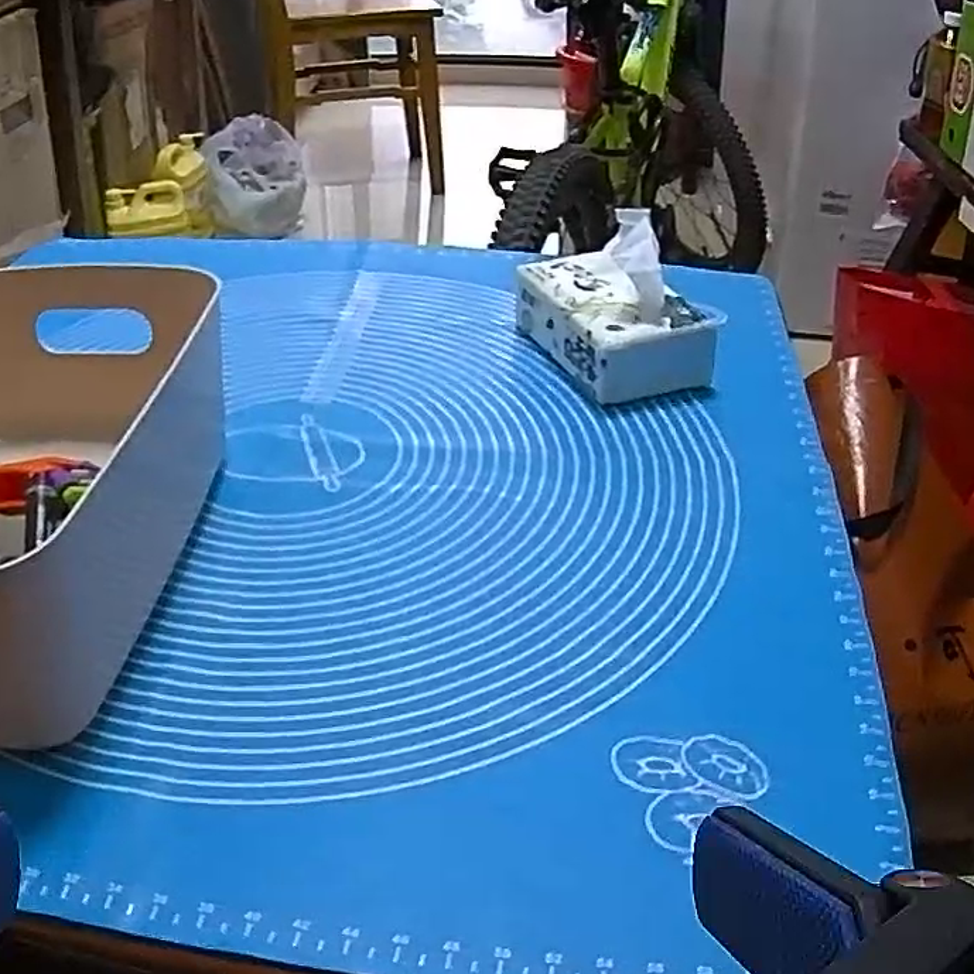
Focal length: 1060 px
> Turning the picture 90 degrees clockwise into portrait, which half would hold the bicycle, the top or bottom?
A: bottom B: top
A
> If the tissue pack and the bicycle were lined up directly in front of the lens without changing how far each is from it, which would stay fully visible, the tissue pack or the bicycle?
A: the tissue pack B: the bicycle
A
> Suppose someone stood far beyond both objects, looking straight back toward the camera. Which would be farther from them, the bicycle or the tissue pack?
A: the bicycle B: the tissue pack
B
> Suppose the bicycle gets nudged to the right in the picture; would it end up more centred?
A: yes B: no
B
